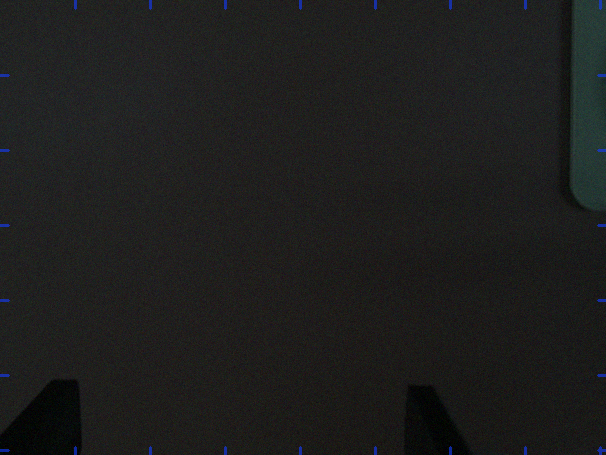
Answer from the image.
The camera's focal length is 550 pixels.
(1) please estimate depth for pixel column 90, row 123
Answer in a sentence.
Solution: The camera sees pixel column 90, row 123 at a depth of 0.597 meters.
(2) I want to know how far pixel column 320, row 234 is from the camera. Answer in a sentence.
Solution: The camera depth at pixel column 320, row 234 is 0.639 meters.
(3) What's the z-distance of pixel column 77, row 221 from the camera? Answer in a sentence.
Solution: Pixel column 77, row 221 lies at roughly 0.612 meters from the camera.
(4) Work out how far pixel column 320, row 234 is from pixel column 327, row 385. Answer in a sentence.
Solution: The Euclidean distance from pixel column 320, row 234 to pixel column 327, row 385 measures 0.183 meters.
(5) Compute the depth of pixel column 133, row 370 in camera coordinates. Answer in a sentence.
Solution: The depth of pixel column 133, row 370 is 0.644 meters.
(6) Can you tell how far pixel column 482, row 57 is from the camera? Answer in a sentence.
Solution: Along the camera's viewing axis, pixel column 482, row 57 is 0.624 meters out.
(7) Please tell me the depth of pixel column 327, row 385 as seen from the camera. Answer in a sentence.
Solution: From the lens, pixel column 327, row 385 is about 0.668 meters away.
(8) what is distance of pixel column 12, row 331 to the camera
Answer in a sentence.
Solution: The distance from the camera to pixel column 12, row 331 comes out to 0.625 meters.
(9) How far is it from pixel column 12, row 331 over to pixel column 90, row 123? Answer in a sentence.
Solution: Pixel column 12, row 331 and pixel column 90, row 123 sit about 0.258 meters from each other.
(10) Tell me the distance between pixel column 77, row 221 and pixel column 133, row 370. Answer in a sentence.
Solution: The distance separating pixel column 77, row 221 and pixel column 133, row 370 is roughly 0.185 meters.
